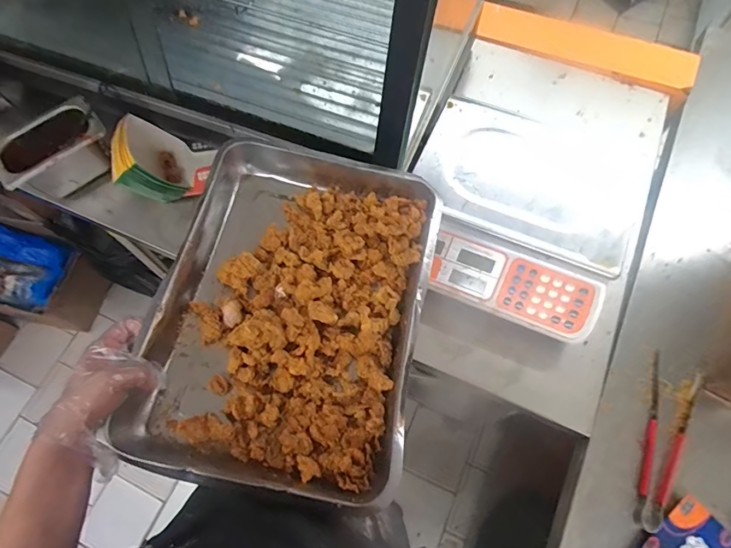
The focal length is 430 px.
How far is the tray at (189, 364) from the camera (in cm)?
48.0
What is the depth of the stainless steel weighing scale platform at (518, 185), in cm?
66.2
